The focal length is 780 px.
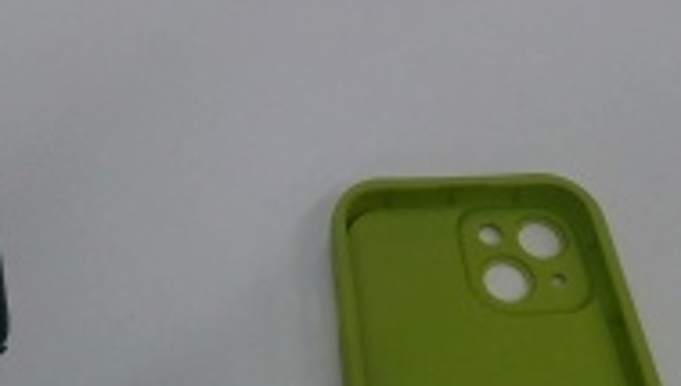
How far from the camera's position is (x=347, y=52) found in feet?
0.883

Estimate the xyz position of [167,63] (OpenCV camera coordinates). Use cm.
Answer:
(-5.9, -4.4, 26.0)

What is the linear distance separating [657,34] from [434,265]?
135 mm

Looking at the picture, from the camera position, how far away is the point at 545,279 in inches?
8.72

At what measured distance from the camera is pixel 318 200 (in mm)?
232

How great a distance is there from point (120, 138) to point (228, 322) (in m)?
0.071

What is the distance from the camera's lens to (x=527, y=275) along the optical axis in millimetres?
223

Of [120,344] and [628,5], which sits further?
[628,5]

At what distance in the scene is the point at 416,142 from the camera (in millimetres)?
248

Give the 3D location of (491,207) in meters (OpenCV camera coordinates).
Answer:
(0.044, 0.004, 0.234)

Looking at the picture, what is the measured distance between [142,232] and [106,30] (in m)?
0.086

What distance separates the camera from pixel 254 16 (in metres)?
0.276

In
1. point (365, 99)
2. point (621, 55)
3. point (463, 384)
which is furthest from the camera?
point (621, 55)

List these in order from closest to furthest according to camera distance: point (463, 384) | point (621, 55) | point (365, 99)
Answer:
point (463, 384) < point (365, 99) < point (621, 55)

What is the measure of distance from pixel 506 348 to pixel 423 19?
0.126 m

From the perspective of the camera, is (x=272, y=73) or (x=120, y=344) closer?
(x=120, y=344)

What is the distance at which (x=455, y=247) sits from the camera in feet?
0.736

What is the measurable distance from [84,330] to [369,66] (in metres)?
0.126

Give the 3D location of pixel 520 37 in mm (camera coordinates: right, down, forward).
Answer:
(64, -56, 279)

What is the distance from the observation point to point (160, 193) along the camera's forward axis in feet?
0.753

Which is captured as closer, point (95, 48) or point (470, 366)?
point (470, 366)

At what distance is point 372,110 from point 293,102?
0.085 feet

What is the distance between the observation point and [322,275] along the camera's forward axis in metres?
0.218
